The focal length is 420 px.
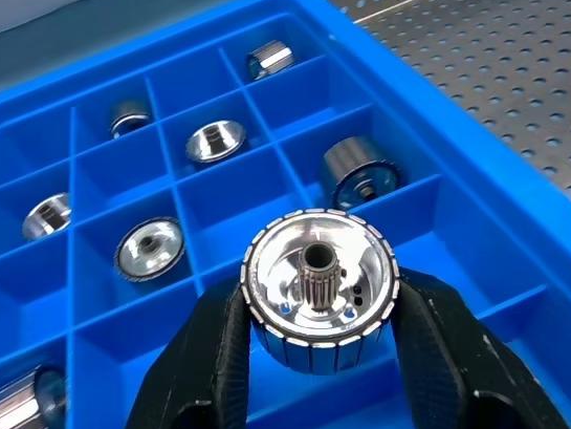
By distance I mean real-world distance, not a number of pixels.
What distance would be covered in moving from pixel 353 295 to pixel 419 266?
0.091m

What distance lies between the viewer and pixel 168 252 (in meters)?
0.186

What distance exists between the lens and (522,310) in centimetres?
12.8

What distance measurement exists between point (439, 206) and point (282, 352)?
10.5 cm

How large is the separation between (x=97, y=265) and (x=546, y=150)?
0.233 metres

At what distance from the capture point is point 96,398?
152 millimetres

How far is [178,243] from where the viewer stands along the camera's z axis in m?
0.187

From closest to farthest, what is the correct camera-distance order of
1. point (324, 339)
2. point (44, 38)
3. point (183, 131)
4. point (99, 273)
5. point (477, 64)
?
point (324, 339) → point (99, 273) → point (183, 131) → point (477, 64) → point (44, 38)

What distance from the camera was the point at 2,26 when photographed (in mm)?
485

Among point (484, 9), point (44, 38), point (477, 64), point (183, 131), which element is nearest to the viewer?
point (183, 131)

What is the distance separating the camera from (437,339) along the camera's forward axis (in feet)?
0.236

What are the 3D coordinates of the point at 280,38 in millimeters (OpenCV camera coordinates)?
(-3, -113, 268)

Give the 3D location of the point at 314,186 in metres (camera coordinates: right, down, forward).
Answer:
(0.016, -0.014, 0.219)

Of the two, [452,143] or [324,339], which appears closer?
[324,339]

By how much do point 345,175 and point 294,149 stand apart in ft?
0.122

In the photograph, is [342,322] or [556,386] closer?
[342,322]

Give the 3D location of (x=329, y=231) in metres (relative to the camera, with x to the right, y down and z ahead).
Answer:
(0.011, 0.005, 0.106)

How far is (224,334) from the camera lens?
0.249 feet

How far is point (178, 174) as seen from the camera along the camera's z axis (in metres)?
0.217

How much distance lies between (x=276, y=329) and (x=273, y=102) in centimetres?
17.6

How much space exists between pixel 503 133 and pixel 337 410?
0.563ft

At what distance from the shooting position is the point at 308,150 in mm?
207
